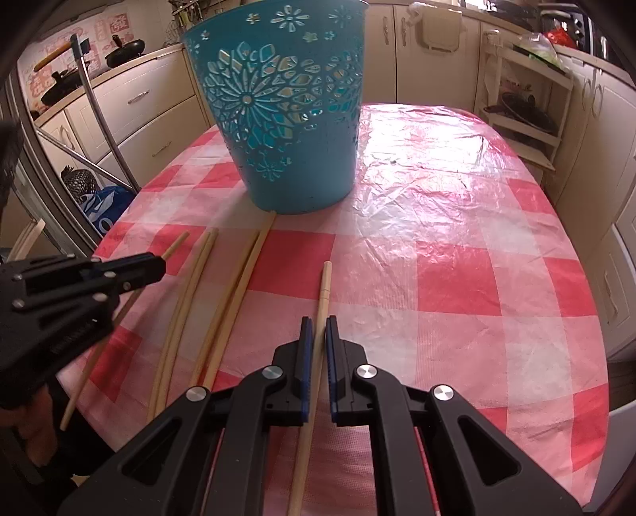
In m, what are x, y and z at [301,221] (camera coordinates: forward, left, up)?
(0.186, 0.014, 0.034)

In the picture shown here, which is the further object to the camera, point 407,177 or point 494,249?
point 407,177

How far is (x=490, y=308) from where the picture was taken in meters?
0.121

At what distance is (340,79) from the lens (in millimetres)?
115

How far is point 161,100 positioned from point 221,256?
1.328m

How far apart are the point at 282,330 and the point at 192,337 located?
5.8 cm

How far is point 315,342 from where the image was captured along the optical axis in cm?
12.2

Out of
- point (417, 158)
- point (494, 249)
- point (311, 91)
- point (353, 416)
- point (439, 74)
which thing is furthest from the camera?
point (439, 74)

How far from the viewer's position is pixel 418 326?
0.404 feet

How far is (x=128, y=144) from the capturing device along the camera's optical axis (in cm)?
77.4

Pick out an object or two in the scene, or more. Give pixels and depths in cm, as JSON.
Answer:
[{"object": "table", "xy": [457, 222], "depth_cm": 16.7}, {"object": "bucket", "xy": [286, 119], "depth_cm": 12.6}]

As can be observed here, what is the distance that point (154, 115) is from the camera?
85.5 cm

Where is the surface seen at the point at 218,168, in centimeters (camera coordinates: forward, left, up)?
(26.3, 12.3, 11.9)

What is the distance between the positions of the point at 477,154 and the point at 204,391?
0.331 m

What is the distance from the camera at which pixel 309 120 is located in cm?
13.0

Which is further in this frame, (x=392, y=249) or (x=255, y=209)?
(x=255, y=209)

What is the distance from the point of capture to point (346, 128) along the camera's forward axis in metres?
0.148

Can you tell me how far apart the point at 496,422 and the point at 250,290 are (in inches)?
6.48
